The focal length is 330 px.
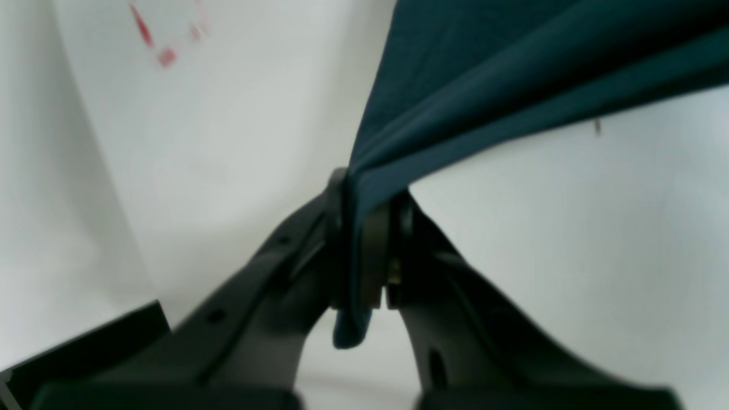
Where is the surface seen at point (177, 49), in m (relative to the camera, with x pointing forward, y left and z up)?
(0.297, 0.170, 0.142)

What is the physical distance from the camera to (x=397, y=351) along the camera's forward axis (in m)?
0.25

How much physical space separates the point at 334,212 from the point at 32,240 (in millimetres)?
527

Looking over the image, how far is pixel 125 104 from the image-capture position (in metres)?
0.34

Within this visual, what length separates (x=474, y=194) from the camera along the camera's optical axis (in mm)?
224

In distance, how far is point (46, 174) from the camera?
0.40 m

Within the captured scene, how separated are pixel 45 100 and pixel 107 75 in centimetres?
11.7

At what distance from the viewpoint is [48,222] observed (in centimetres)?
40.5

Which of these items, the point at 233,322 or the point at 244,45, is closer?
the point at 233,322

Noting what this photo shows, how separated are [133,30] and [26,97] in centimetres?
19.5

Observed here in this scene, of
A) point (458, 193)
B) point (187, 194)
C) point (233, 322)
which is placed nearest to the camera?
point (233, 322)

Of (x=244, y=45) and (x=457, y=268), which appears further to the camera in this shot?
(x=244, y=45)

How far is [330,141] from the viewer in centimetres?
24.5

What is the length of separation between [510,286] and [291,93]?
21.4cm

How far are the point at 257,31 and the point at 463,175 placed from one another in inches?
7.57

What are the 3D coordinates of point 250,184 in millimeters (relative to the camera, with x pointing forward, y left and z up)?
(290, 101, 18)

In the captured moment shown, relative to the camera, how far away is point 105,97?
35.5cm

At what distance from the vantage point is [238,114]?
0.919ft

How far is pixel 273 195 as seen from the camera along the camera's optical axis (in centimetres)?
28.1

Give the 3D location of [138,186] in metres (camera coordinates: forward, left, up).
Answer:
(0.358, 0.248, 0.020)

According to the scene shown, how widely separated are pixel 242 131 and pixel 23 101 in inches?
12.91

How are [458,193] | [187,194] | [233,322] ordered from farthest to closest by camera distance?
1. [187,194]
2. [458,193]
3. [233,322]
